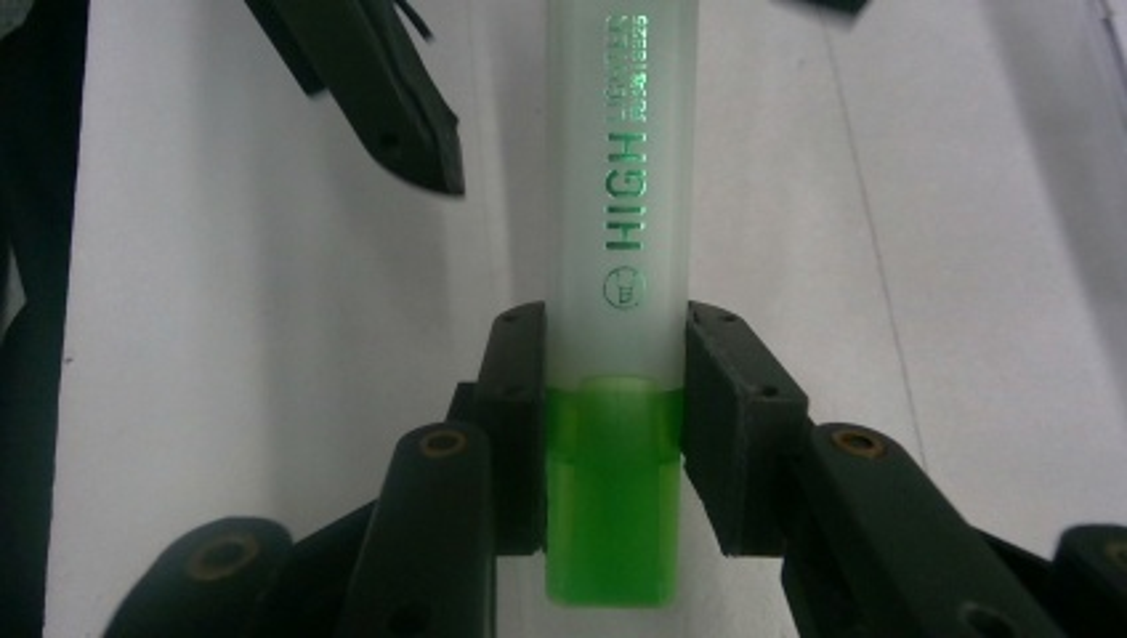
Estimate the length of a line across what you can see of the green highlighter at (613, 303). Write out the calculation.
Real size ~ 1.9 cm
Endpoints: (548, 303), (684, 303)
Apparent size = 684 - 548 = 136 px
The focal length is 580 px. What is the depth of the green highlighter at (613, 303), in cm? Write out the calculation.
Distance = focal length * real size / apparent size = 580 * 1.9 / 136 = 8.1 cm
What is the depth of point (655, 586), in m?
0.084
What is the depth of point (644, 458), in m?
0.081
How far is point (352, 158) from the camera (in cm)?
14.8
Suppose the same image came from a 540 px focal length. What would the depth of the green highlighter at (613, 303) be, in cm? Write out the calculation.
Distance = focal length * real size / apparent size = 540 * 1.9 / 136 = 7.5 cm
